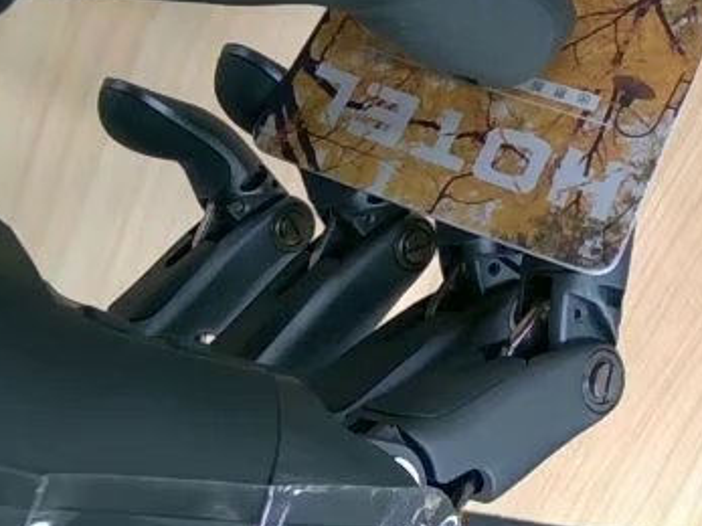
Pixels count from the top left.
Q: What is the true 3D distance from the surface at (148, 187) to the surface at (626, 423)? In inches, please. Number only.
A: 5.4
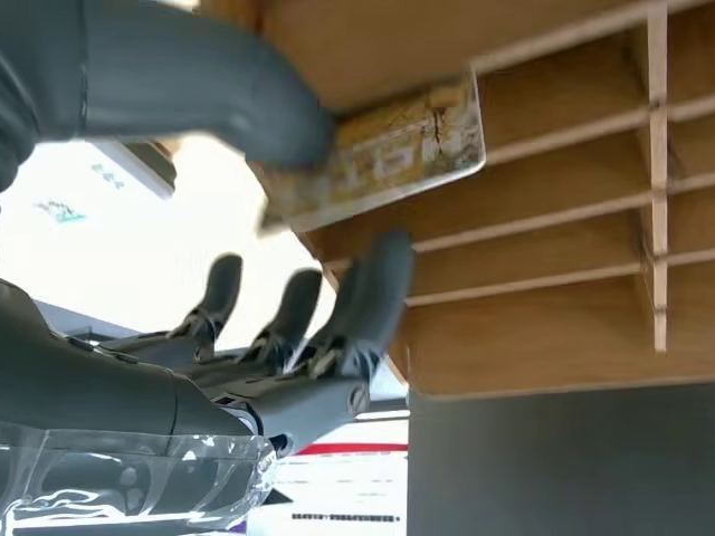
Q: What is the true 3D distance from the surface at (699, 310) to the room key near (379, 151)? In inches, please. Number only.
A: 5.6
